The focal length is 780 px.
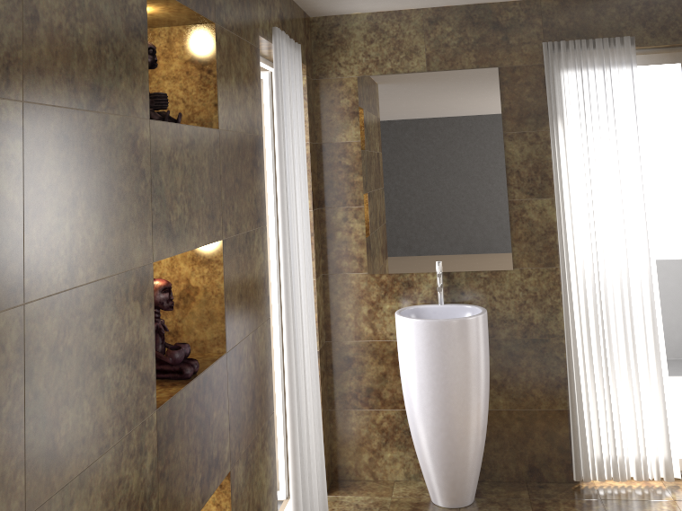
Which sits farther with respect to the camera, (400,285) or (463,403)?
(400,285)

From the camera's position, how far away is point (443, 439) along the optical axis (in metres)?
3.95

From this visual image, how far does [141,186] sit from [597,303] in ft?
9.45

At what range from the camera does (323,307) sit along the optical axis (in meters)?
4.38

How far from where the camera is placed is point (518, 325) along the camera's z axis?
4239mm

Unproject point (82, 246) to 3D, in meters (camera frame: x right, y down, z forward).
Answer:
(-0.53, -0.02, 1.62)

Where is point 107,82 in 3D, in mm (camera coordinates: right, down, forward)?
(-527, -384, 1705)

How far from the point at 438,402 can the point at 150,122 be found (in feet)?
7.84

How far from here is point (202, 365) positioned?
2457 mm

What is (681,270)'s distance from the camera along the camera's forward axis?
6.55 metres

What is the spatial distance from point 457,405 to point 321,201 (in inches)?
49.2

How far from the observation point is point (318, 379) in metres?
3.84

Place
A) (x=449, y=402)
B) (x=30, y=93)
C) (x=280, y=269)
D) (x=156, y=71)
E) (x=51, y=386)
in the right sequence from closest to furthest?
(x=30, y=93), (x=51, y=386), (x=156, y=71), (x=449, y=402), (x=280, y=269)

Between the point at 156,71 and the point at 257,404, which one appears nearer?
the point at 156,71

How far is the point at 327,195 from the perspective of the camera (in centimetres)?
431

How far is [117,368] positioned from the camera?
70.8 inches

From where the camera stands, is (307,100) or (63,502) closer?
(63,502)

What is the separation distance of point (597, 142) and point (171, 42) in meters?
2.45

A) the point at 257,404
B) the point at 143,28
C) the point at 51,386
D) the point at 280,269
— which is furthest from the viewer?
the point at 280,269

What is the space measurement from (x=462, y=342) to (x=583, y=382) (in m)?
0.76

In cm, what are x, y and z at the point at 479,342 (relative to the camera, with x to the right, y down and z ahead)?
(66, 40, 392)

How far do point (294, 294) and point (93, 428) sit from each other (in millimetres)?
1755

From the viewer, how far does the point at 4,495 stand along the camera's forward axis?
4.54ft
